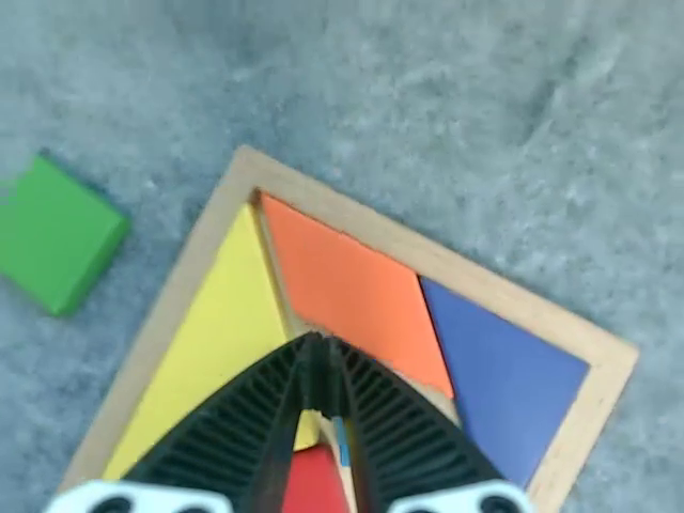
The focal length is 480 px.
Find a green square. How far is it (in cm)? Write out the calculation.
Position in the image: (60, 234)
Edge pixels: (15, 281), (87, 188)
Apparent size = √((87 − 15)² + (281 − 188)²) = 118 px
Actual size ≈ 3.5 cm
Distance from the camera = focal length × actual size / apparent size = 480 × 3.5 / 118 = 14.2 cm
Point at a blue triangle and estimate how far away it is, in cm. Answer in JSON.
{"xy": [516, 384], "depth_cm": 12.6}
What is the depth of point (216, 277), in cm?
13.8
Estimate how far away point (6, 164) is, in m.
0.16
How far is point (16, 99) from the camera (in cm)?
16.0
